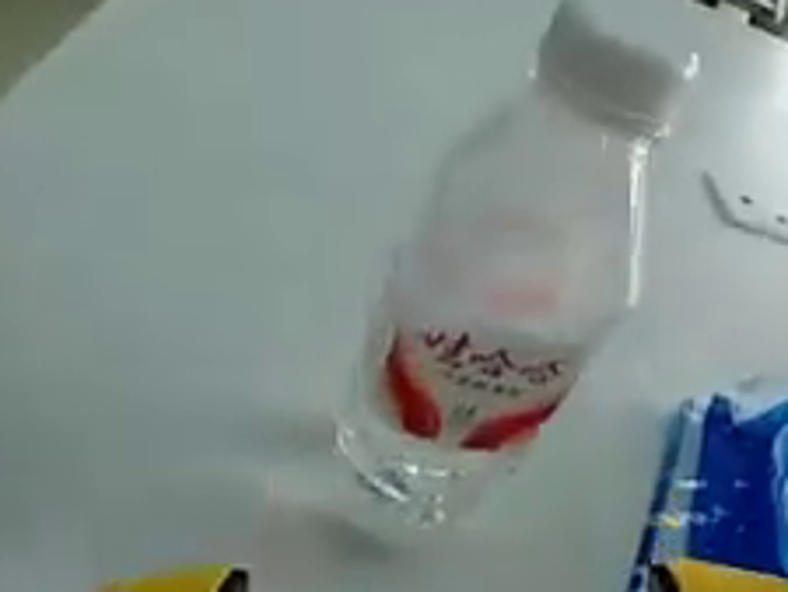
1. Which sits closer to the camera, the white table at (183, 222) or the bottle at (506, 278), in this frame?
bottle
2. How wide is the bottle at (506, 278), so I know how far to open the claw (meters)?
0.051
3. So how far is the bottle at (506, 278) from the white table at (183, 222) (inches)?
7.8
